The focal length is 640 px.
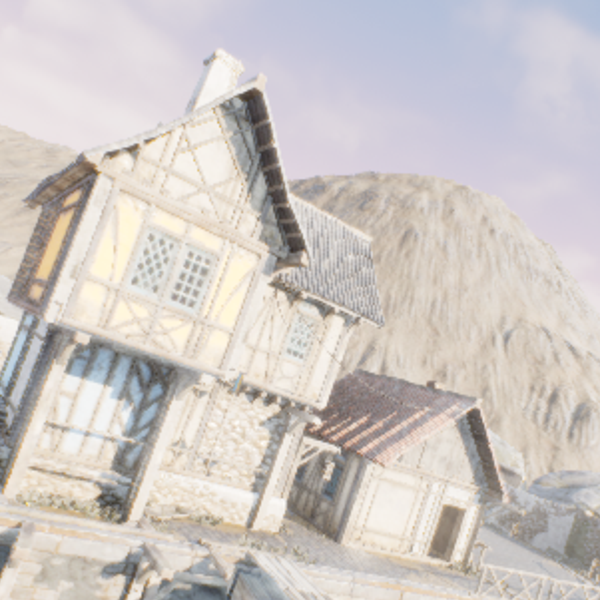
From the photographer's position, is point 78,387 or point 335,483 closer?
point 78,387

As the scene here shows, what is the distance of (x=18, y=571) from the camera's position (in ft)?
39.9

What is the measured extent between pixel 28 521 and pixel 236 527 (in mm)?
6847

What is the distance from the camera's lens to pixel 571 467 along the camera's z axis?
196 feet

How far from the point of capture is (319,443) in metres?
19.8

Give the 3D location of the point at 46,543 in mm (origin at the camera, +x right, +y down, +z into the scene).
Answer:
(-4960, 4831, 12547)

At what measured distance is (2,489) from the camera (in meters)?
13.5

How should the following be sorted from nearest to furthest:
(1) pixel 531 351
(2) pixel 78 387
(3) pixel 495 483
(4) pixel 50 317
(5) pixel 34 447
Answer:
(4) pixel 50 317, (5) pixel 34 447, (2) pixel 78 387, (3) pixel 495 483, (1) pixel 531 351

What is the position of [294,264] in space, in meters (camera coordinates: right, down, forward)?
(-0.10, -0.76, 14.54)

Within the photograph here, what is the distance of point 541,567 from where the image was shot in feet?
98.4

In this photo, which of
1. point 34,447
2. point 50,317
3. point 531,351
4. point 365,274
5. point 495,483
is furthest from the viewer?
point 531,351

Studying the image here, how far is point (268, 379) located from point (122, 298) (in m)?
6.15

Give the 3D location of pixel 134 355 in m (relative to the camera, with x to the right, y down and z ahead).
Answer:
(-3.80, 1.35, 15.03)

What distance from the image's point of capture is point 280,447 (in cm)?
1867

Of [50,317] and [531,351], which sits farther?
[531,351]

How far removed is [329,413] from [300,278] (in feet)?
27.0

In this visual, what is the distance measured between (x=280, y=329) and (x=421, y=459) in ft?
24.0

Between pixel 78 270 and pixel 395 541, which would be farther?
pixel 395 541

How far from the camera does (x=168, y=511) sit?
55.3 ft

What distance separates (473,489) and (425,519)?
2.32 m

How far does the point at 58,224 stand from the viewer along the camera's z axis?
15506mm

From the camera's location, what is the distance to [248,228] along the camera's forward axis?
14.4 meters

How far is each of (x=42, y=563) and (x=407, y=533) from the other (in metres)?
12.9
